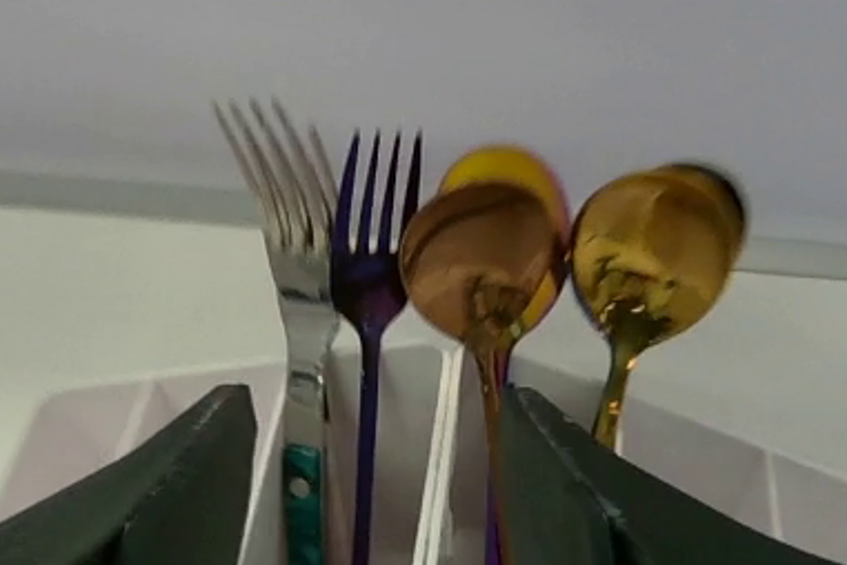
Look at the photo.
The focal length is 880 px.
In a selfie-style mirrored version of this photo, is the gold spoon at [652, 248] on the left side?
Answer: yes
If the copper spoon at [481, 256] were moved halfway toward the teal handle at [307, 559], would it then be left of the teal handle at [307, 559] in the camera's view?
Answer: no
For the blue fork at [372, 310] to have a larger x coordinate than the gold spoon at [652, 248], which way must the x-axis increase across the image: right or left?
Answer: left
With zero at the image's left edge, would a horizontal ruler reading at the copper spoon at [481, 256] exceed one at the teal handle at [307, 559]?
Answer: yes
